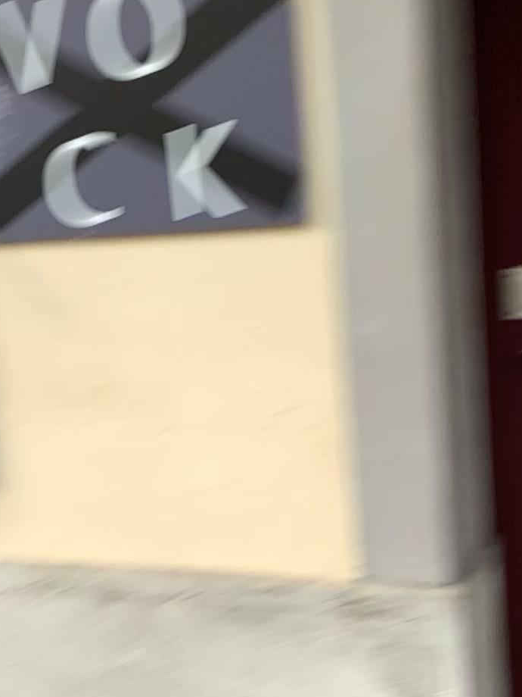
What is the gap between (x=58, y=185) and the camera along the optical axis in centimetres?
193

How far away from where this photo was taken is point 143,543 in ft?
6.65

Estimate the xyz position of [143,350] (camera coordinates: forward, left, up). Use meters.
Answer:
(1.96, 0.19, 0.00)

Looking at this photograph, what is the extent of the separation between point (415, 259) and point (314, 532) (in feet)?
1.49

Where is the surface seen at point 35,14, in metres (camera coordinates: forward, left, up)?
(1.88, 0.35, 0.51)

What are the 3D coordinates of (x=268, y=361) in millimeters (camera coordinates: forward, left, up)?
(1880, -11, -21)

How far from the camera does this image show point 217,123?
5.96 feet

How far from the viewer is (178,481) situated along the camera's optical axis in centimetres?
198

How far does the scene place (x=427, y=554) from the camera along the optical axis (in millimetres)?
1850

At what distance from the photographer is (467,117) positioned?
1912 millimetres

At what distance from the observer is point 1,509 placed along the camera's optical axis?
6.98 feet

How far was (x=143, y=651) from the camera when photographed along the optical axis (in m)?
2.06

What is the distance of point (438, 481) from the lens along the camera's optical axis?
1836mm
